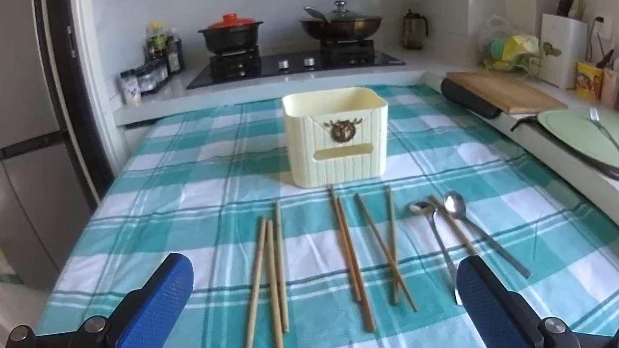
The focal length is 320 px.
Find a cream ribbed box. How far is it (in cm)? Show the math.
Pixel: (335, 130)
Edge pixels: (287, 142), (386, 131)
Size in pixels = sqrt((386 - 287)**2 + (142 - 131)**2) = 100 px
Physical size ~ 15.7 cm
Depth = focal length * physical size / size in pixels = 320 * 15.7 / 100 = 50.2 cm
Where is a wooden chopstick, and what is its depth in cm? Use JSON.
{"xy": [392, 263], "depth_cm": 35.1}
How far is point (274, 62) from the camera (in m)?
1.175
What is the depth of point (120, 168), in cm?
87.2
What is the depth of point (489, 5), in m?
0.957
